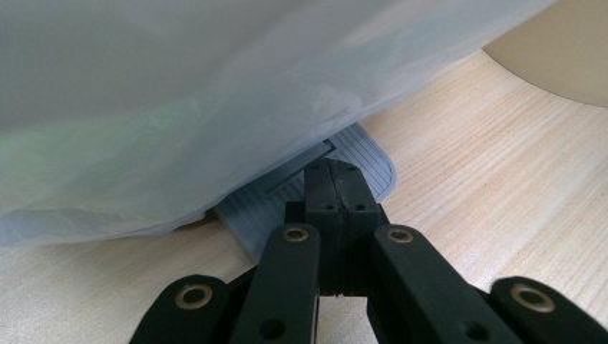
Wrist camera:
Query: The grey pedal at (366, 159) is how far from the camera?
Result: about 13.3 centimeters
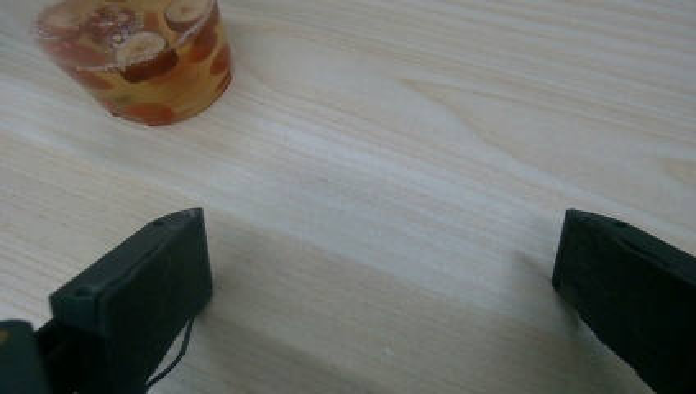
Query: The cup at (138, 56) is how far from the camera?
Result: about 10.2 centimeters
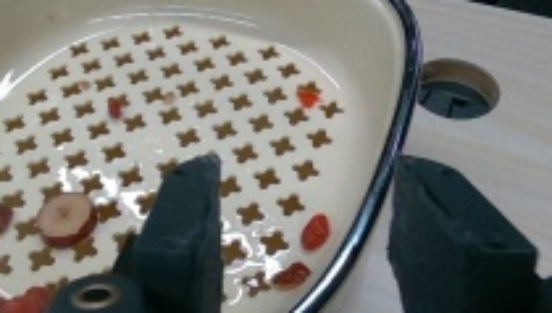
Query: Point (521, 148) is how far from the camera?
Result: about 30.1 centimeters
